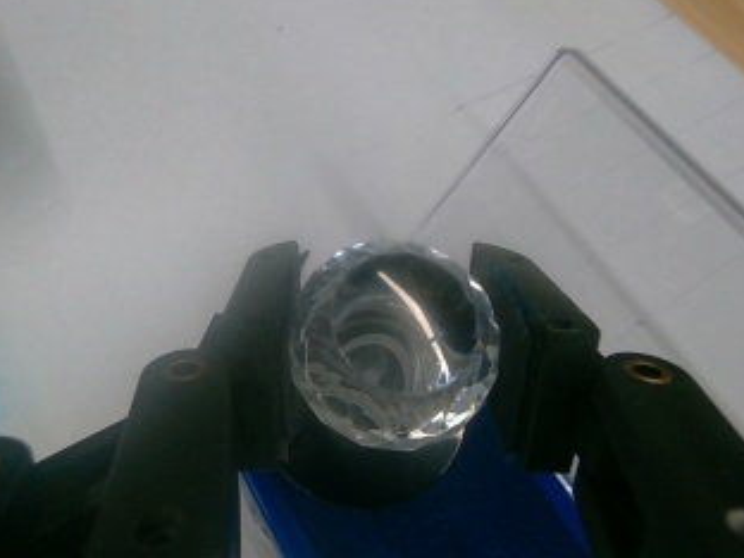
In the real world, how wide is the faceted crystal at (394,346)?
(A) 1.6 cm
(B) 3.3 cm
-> (B) 3.3 cm
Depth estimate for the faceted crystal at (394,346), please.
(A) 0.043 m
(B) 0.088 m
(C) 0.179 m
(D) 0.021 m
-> (B) 0.088 m
